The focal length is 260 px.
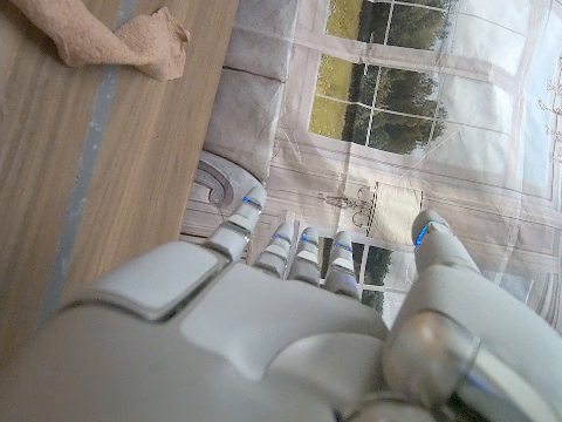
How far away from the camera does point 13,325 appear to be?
0.748 feet

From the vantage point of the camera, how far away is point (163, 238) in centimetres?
45.0

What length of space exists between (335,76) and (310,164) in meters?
0.177

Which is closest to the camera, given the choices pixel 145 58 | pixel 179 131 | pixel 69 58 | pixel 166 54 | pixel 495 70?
pixel 69 58

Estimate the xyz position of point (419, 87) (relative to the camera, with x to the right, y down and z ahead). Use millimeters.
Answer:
(286, -235, 503)

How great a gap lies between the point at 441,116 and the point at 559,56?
332 millimetres

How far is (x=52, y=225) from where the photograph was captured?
0.793ft

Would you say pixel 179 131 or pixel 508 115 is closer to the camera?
pixel 179 131

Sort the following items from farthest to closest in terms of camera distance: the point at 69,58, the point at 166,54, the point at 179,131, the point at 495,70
the point at 495,70 → the point at 179,131 → the point at 166,54 → the point at 69,58

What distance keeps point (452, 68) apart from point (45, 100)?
1.991 feet

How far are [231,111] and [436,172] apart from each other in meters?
0.439

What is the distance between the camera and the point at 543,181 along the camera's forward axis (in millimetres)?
490

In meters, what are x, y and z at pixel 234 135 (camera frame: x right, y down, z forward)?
(-0.087, -0.138, 0.545)

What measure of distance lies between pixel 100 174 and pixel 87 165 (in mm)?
19

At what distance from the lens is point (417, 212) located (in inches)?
20.78

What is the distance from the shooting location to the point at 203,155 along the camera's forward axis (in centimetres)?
54.4

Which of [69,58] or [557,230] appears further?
[557,230]

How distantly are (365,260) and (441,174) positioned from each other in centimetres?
23.6

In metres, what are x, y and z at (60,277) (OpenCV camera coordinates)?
(-0.191, 0.055, 0.262)

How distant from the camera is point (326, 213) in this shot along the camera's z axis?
0.544 m

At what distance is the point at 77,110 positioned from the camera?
9.48 inches

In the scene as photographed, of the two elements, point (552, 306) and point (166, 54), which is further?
point (552, 306)

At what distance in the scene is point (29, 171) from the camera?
0.699 feet
